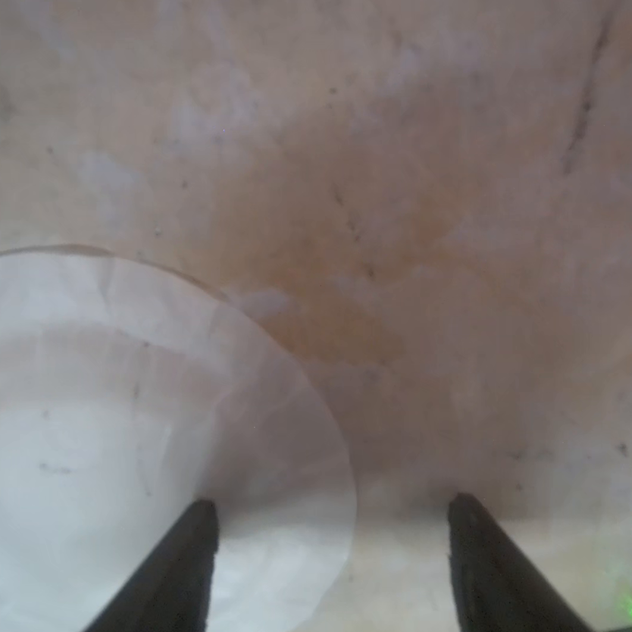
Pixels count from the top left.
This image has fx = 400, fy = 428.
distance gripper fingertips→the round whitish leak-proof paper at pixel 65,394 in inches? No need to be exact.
3
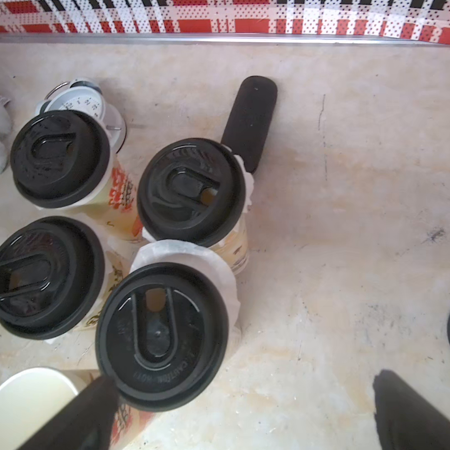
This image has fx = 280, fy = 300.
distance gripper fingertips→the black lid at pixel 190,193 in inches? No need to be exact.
6
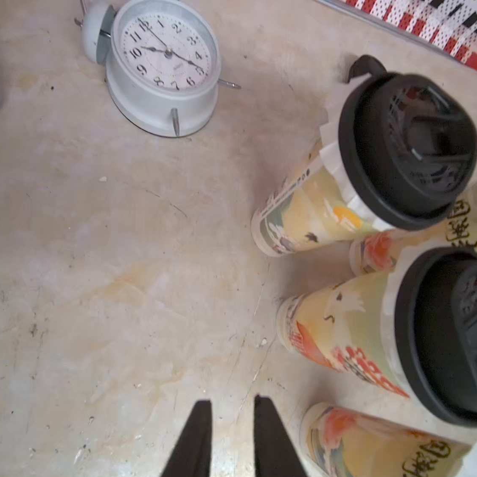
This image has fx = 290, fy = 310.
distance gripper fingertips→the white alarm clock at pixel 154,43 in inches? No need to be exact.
12
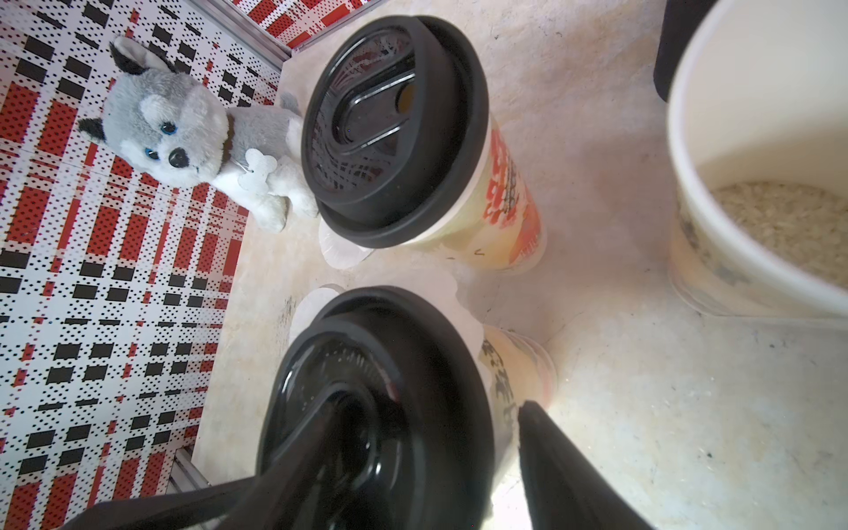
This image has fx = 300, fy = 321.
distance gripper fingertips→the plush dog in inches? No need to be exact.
15
